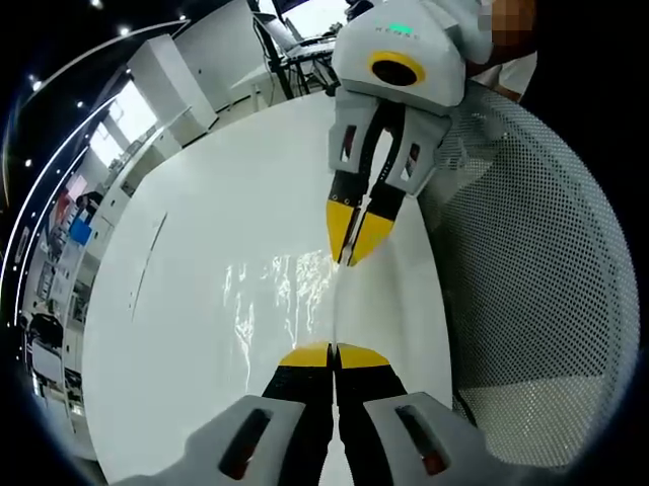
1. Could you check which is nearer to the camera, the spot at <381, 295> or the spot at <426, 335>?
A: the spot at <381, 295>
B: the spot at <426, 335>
B
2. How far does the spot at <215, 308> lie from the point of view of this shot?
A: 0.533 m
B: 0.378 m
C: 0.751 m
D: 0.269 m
D
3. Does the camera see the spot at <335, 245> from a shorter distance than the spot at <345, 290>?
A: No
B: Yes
B
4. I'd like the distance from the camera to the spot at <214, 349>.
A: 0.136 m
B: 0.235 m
B
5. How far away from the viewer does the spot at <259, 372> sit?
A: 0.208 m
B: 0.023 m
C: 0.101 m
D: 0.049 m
A
